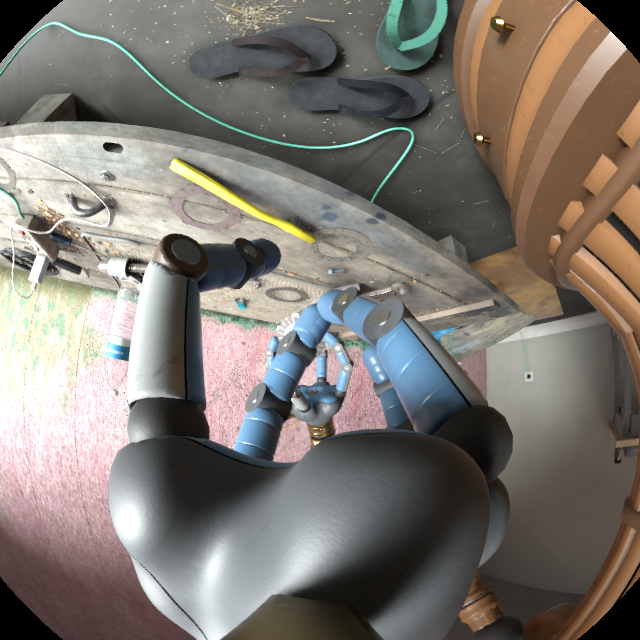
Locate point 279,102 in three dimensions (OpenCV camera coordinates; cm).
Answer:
(-7.2, -38.5, 31.4)

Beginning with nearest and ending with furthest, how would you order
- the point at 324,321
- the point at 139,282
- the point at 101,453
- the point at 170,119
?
1. the point at 324,321
2. the point at 170,119
3. the point at 139,282
4. the point at 101,453

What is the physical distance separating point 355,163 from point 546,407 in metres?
2.174

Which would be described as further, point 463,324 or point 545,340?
point 545,340

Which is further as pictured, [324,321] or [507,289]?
[507,289]

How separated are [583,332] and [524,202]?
2057mm

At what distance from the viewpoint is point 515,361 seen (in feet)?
5.363

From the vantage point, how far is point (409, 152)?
0.405 metres

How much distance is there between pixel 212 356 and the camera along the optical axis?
777 mm

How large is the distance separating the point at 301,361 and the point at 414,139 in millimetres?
480

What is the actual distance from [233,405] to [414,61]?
994mm

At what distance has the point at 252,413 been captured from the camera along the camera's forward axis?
12.9 centimetres

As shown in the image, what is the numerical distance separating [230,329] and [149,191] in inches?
24.82

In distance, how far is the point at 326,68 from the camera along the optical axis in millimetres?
246

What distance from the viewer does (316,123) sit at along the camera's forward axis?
362 mm

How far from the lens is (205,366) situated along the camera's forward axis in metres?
0.758

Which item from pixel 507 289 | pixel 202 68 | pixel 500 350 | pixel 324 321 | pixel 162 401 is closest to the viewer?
pixel 162 401

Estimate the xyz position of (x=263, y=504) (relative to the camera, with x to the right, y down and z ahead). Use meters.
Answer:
(-0.010, 0.033, 0.035)

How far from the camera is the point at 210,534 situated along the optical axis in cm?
3.1

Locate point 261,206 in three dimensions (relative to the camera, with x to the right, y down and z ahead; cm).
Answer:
(-7.4, -14.4, 28.6)

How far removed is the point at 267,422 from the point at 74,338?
2.841ft

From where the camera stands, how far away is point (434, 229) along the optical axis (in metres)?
0.654

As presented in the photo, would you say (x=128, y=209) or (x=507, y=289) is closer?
(x=128, y=209)
